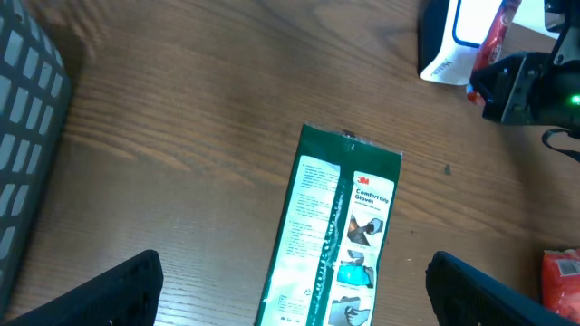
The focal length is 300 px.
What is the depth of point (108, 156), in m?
0.32
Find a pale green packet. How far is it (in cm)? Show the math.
Location: (323, 272)
Edge pixels: (280, 224), (382, 247)
Apparent size = √((382 − 280)² + (247 − 224)²) = 105 px
Real size ≈ 13.0 cm
Distance from the camera = focal length × real size ÷ apparent size = 300 × 13.0 ÷ 105 = 37.1 cm
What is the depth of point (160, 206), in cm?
32.6
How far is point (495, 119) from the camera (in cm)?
28.6
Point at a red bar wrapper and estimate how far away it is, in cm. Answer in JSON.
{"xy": [490, 49], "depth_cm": 34.3}
